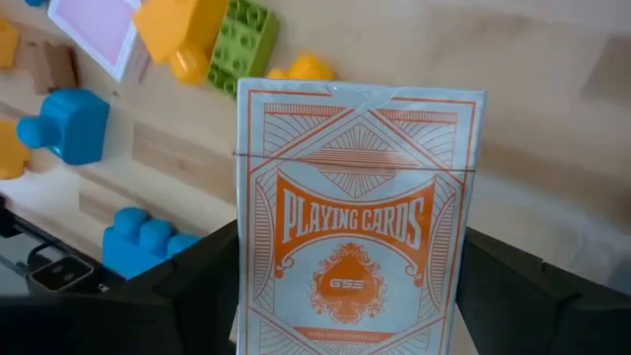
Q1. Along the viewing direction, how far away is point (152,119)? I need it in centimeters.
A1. 28.0cm.

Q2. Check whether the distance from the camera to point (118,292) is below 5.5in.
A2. Yes.

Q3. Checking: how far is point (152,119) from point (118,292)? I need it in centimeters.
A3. 25.6cm.

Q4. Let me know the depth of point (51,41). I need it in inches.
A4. 11.9in.

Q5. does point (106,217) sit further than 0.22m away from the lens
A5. Yes.

